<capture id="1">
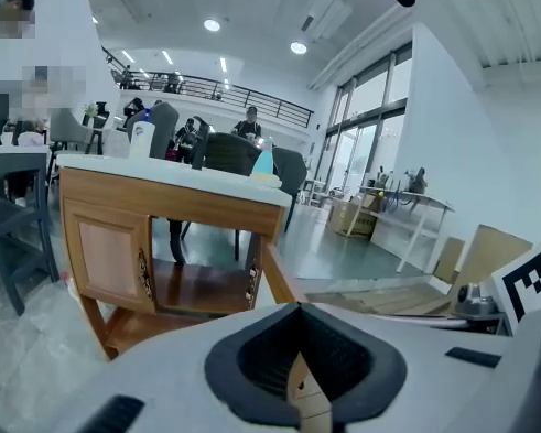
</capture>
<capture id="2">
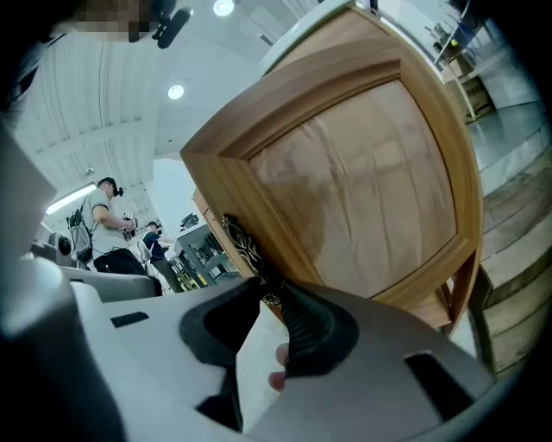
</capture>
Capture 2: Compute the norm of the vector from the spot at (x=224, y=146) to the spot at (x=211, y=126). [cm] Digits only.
3

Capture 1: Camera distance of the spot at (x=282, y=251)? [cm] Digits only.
125

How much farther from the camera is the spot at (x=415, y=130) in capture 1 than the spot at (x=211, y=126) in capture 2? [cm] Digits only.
166

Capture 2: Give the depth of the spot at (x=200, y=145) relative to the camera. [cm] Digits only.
12

